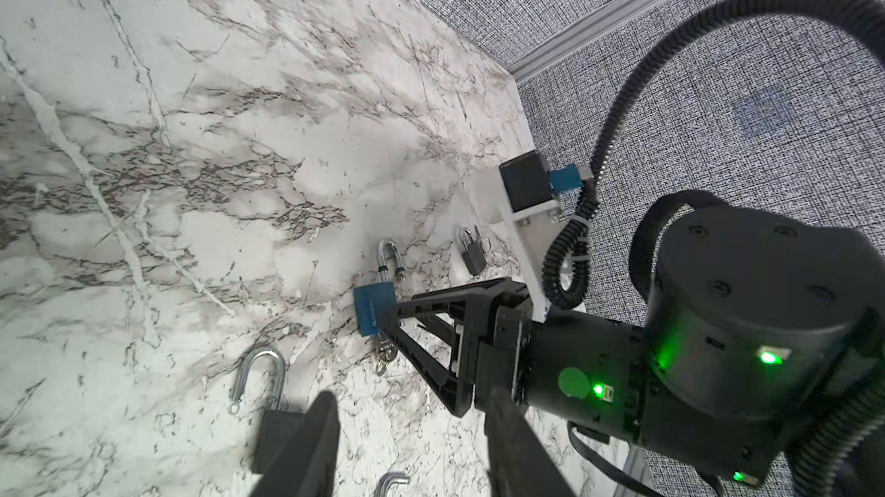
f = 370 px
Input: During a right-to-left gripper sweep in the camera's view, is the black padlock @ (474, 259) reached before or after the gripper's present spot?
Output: before
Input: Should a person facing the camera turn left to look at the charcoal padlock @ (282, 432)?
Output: no
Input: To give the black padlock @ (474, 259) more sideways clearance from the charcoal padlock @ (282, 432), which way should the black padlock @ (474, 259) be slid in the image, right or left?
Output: right
